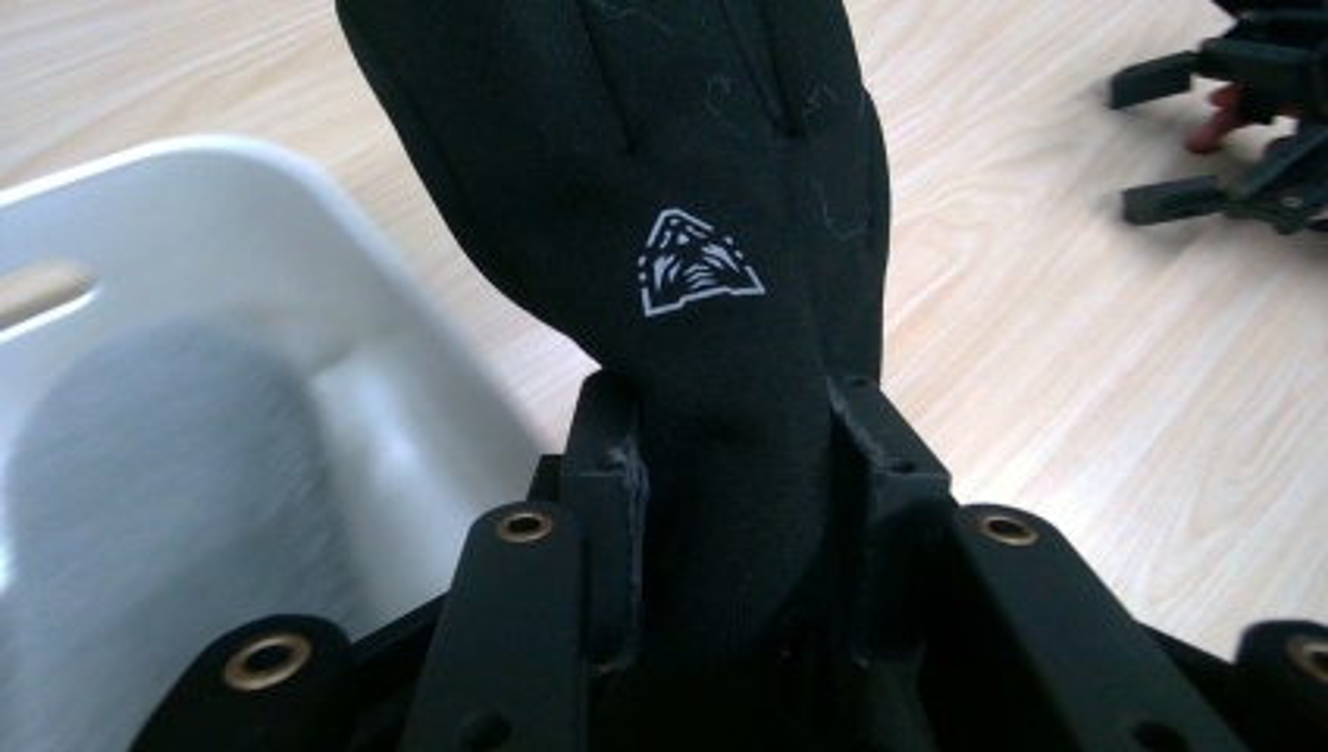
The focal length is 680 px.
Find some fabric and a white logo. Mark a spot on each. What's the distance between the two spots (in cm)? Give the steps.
Fabric: at (721, 471), depth: about 8.5 cm
White logo: at (700, 264), depth: about 8.8 cm
Difference in the image plane: about 2.6 cm
Depth difference = 8.8 - 8.5 = 0.3 cm
Total distance = sqrt(difference in the image plane^2 + depth difference^2) = sqrt(2.6^2 + 0.3^2) = 2.6 cm
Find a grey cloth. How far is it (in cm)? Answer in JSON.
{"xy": [170, 484], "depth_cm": 22.8}
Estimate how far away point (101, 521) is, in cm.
22.0
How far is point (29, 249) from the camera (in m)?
0.17
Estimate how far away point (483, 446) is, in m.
0.25
